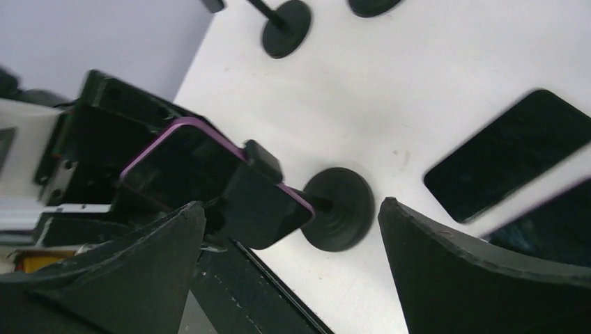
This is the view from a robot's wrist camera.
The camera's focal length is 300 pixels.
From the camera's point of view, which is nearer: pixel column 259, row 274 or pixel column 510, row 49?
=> Pixel column 510, row 49 is closer to the camera.
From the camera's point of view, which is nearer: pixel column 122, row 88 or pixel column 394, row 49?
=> Pixel column 122, row 88 is closer to the camera.
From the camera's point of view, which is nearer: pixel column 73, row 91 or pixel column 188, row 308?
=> Pixel column 188, row 308 is closer to the camera.
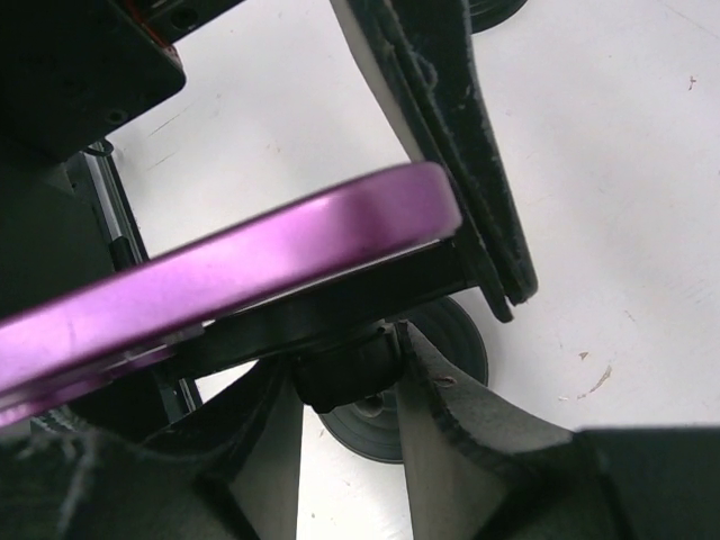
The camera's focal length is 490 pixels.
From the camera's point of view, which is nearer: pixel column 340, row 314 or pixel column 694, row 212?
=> Pixel column 340, row 314 is closer to the camera.
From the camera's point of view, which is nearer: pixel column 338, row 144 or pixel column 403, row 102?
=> Pixel column 403, row 102 is closer to the camera.
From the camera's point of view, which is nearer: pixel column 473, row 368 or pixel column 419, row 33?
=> Pixel column 419, row 33 is closer to the camera.
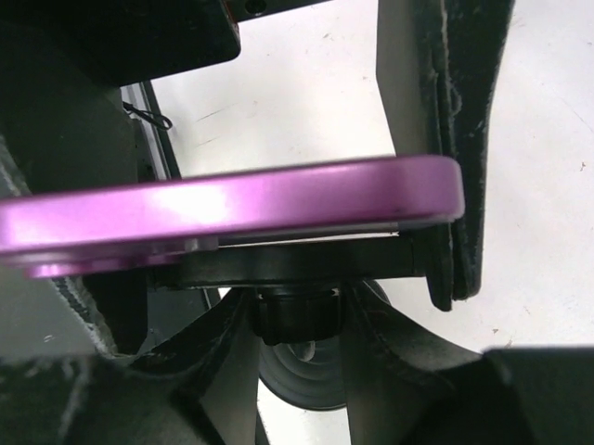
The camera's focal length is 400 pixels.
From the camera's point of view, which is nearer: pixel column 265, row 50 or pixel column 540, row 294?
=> Pixel column 540, row 294 is closer to the camera.
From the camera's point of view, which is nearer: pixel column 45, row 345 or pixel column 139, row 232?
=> Pixel column 139, row 232 is closer to the camera.
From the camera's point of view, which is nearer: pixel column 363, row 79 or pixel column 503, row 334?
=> Pixel column 503, row 334 is closer to the camera.
